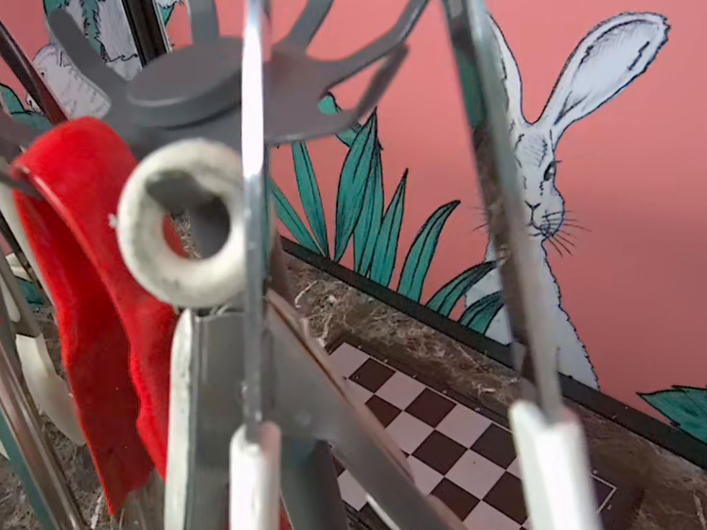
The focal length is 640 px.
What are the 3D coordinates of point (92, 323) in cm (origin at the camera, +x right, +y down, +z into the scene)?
(-5.7, 1.2, 12.9)

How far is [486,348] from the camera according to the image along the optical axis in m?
0.662

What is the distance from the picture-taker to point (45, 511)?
0.279 meters

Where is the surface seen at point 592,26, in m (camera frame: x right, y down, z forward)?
(0.153, -0.146, 0.484)

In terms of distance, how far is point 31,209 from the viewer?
0.369ft

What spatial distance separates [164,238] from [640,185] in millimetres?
473

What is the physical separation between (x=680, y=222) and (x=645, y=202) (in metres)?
0.026

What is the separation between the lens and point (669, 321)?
54.1cm

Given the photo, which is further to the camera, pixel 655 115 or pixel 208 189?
pixel 655 115

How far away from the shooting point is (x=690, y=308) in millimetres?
526

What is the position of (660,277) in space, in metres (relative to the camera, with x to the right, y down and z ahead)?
(0.223, 0.013, 0.531)

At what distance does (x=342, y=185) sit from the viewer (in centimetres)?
73.7

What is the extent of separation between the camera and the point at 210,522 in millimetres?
115

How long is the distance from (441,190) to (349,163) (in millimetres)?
118

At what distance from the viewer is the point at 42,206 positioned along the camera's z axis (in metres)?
0.112

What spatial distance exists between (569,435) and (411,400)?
0.494 m

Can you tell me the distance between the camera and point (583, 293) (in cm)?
58.3

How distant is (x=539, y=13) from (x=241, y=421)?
18.12 inches

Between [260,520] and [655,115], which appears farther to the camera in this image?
[655,115]
